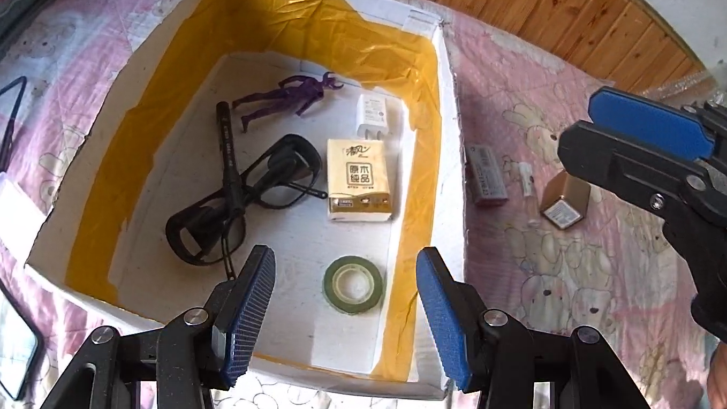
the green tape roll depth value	0.261 metres
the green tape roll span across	0.048 metres
